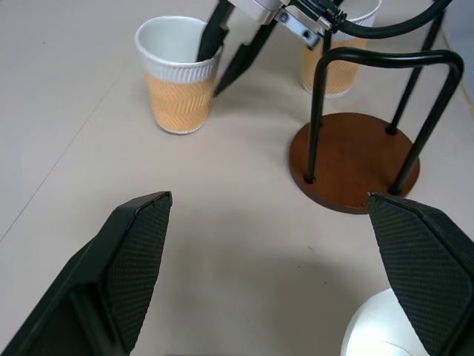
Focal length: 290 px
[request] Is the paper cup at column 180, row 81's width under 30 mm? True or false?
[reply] False.
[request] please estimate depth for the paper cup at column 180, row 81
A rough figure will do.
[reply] 24 cm.
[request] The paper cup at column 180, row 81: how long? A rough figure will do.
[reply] 10 cm.
